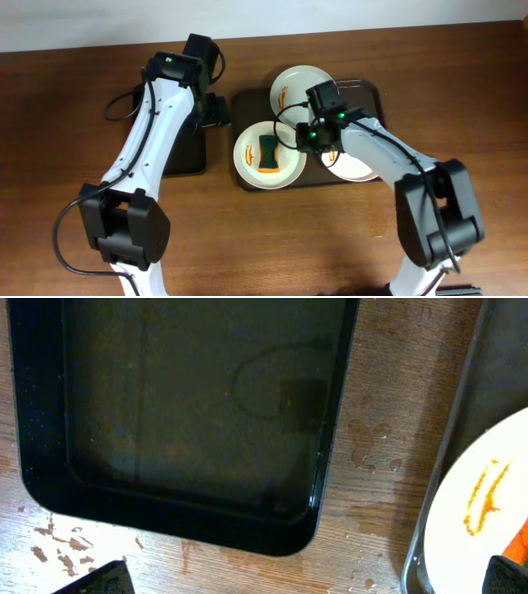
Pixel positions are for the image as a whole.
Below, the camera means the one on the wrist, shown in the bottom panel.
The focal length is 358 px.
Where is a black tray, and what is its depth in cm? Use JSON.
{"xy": [178, 385], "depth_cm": 23.6}
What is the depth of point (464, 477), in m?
0.232
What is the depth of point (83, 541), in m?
0.279
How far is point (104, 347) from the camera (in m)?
0.233
